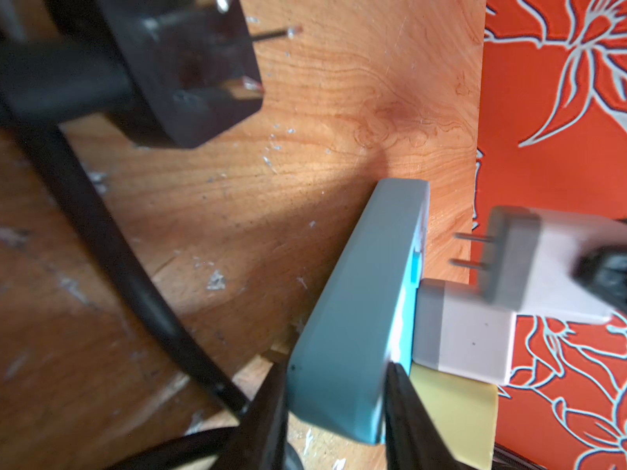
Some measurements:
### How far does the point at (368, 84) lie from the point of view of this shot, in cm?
13.8

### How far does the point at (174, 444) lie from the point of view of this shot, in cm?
7.8

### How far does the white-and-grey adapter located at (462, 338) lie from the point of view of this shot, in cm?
13.7

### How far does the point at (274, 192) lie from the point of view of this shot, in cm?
9.7

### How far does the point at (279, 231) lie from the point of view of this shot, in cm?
10.2

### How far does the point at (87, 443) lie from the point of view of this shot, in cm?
6.5

